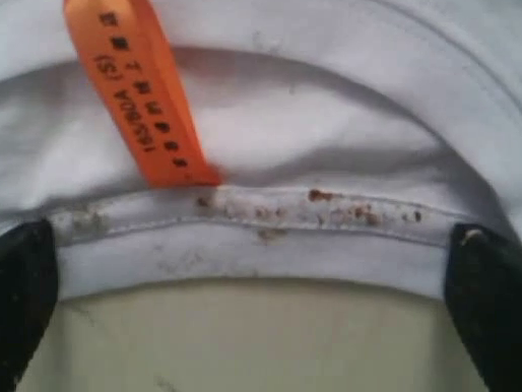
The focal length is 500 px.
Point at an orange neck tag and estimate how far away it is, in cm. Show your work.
Location: (140, 99)
Edges: (105, 102), (175, 70)
Span in pixels = √((175 - 105)² + (102 - 70)²) = 77 px
True span ≈ 1.4 cm
Depth = focal length × true span / span in pixels = 500 × 1.4 / 77 = 9.1 cm
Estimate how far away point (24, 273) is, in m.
0.104
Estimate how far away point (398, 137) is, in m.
0.111
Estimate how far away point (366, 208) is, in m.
0.116
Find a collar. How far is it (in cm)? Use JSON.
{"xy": [332, 251], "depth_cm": 12.0}
